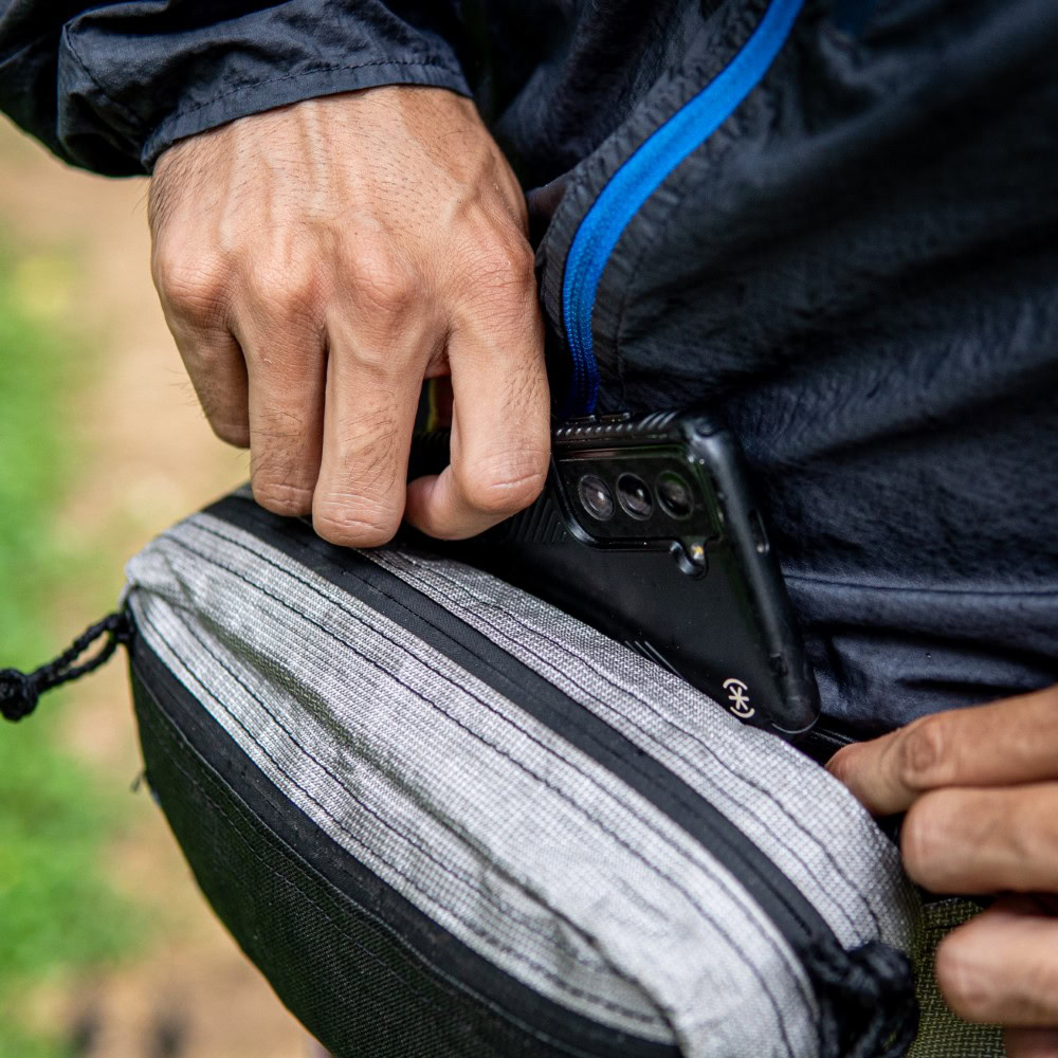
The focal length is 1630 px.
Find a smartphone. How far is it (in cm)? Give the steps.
Location: (657, 558)
Edge pixels: (419, 434), (816, 688)
Apparent span = √((816 − 419)² + (688 − 434)²) = 471 px
True span ≈ 10.8 cm
Distance = focal length × true span ÷ apparent span = 1630 × 10.8 ÷ 471 = 37.4 cm
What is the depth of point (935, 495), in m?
0.34
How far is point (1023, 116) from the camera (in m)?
0.31
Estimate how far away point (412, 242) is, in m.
0.39
